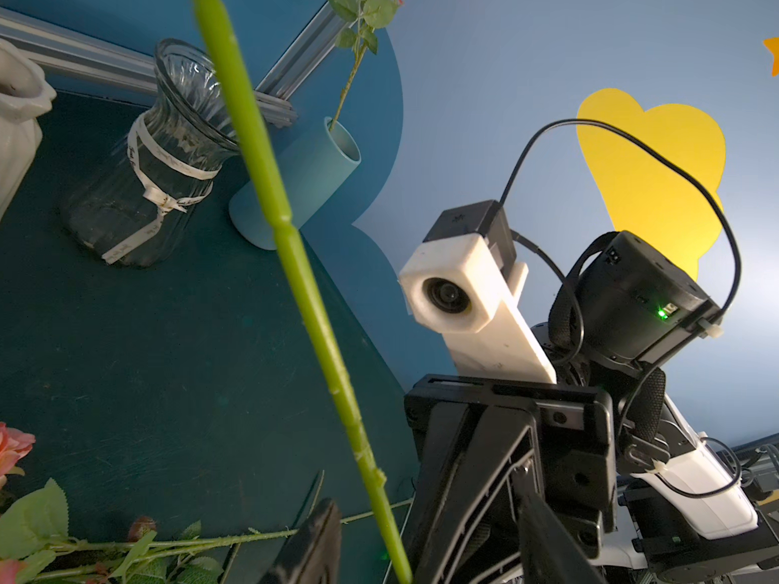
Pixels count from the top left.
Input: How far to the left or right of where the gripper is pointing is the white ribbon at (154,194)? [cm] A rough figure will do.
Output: 24 centimetres to the left.
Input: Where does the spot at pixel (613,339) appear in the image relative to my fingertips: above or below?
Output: Above.
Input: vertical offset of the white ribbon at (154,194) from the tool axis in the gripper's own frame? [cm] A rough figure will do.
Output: 4 centimetres up.
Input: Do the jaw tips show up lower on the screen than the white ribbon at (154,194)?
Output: Yes.
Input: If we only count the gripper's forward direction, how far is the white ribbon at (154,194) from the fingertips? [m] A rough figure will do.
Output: 0.25 metres.
